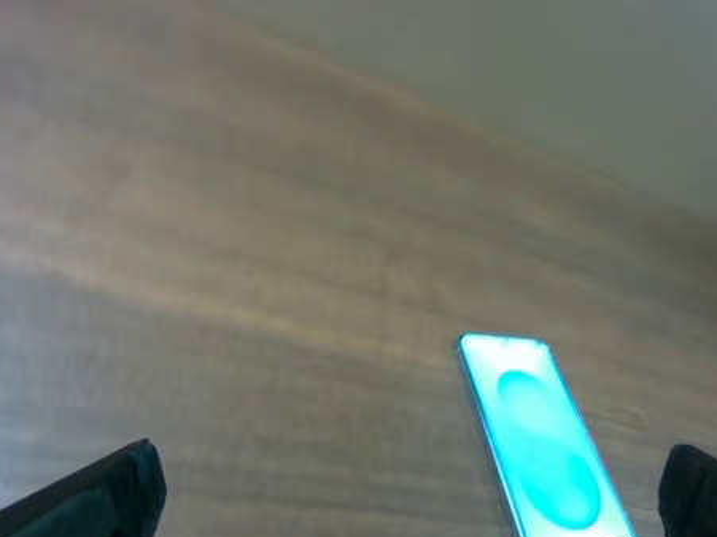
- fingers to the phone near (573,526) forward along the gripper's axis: 11 cm
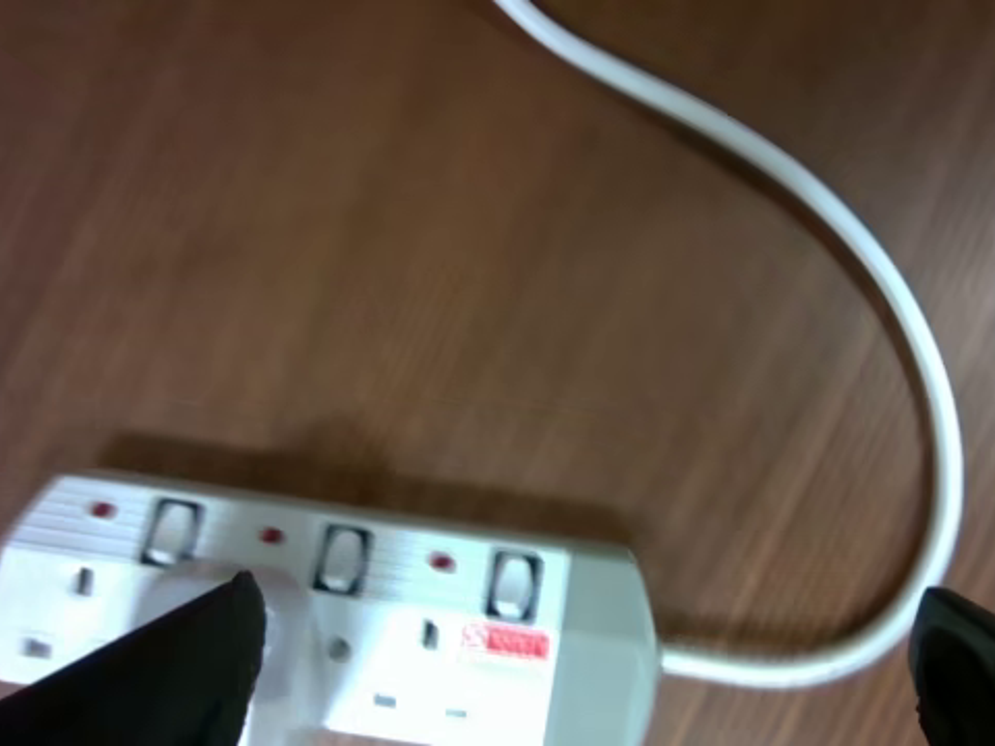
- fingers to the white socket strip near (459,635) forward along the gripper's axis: 8 cm
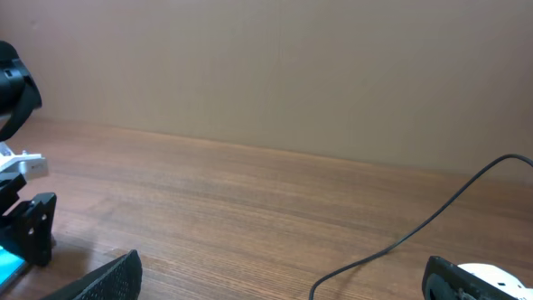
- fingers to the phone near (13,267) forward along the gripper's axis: 17 cm
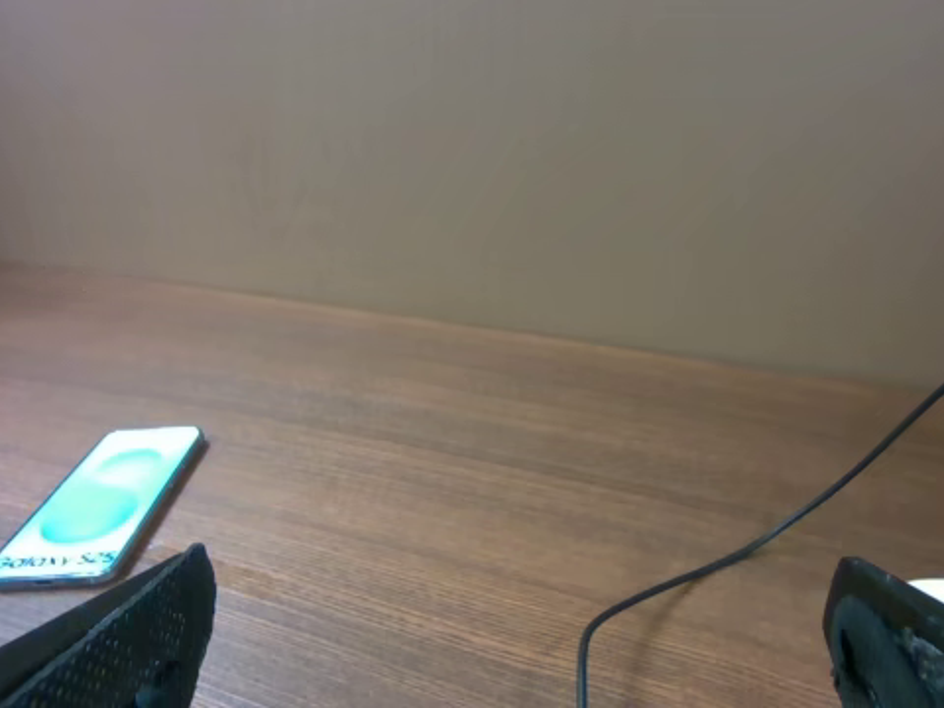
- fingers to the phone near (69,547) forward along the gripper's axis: 20 cm
